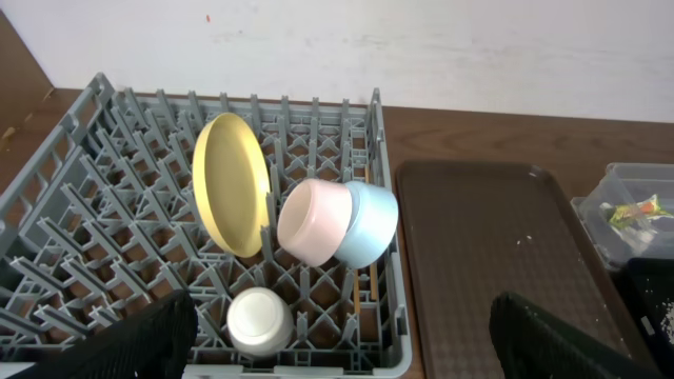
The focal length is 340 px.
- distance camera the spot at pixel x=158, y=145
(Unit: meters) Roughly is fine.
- 0.60 m
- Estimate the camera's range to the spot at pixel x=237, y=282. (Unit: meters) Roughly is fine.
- 0.45 m
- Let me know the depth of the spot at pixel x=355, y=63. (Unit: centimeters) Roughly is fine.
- 66 cm
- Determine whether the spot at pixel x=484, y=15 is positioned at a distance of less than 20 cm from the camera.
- no
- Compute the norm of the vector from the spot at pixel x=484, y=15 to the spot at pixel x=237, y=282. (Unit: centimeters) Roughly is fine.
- 59 cm
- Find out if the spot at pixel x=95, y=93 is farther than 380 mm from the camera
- yes
